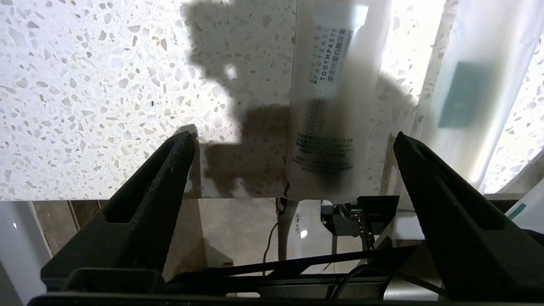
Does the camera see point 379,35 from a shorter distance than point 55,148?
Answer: Yes.
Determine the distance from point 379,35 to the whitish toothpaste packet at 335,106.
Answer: ~3.3 centimeters.
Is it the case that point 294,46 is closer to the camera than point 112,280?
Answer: No.
